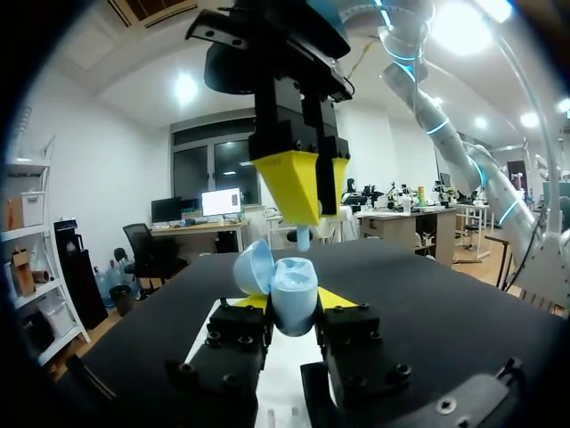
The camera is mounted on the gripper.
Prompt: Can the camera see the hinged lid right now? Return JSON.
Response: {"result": true}

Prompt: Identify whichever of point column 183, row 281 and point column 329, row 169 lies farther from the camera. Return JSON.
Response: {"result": "point column 183, row 281"}

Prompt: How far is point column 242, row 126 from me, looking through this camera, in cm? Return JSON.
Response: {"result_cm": 267.0}

